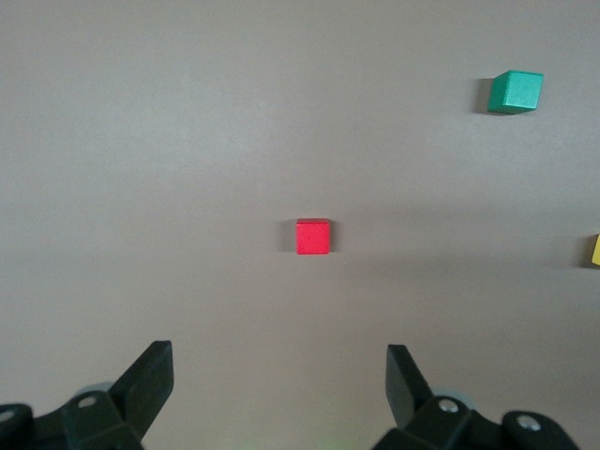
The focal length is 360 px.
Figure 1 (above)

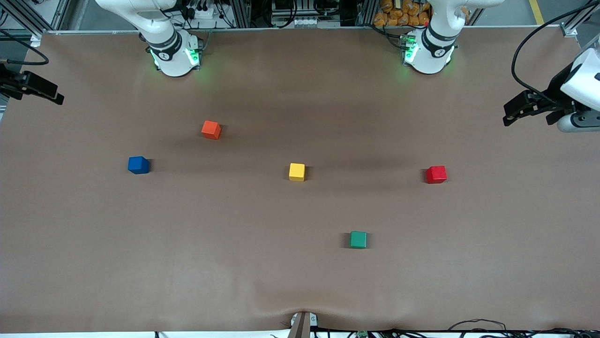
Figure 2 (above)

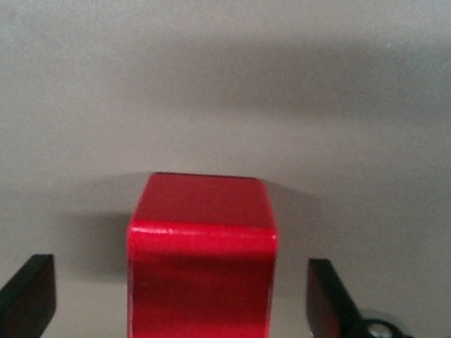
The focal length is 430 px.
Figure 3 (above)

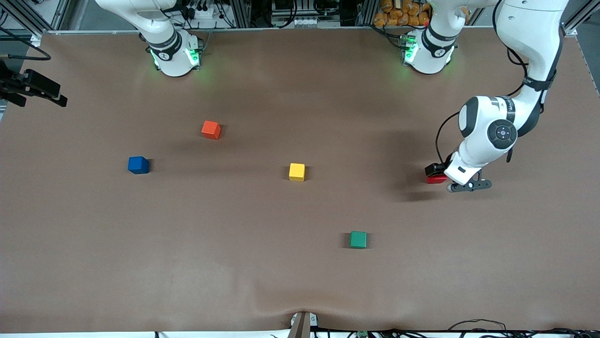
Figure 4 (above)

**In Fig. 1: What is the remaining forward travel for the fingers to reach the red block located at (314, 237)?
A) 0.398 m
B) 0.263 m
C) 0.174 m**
A) 0.398 m

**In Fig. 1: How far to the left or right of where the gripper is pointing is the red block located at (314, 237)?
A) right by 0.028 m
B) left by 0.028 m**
A) right by 0.028 m

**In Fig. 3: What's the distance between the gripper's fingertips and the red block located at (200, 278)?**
0.023 m

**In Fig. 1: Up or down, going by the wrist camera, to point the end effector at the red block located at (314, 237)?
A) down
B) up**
B) up

